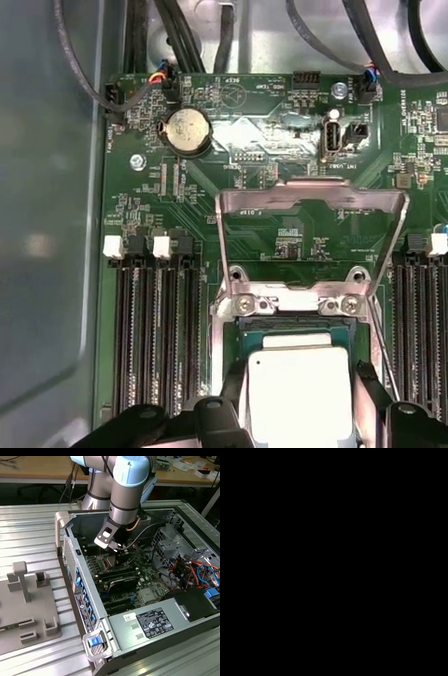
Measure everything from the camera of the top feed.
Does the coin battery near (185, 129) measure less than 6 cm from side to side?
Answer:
Yes
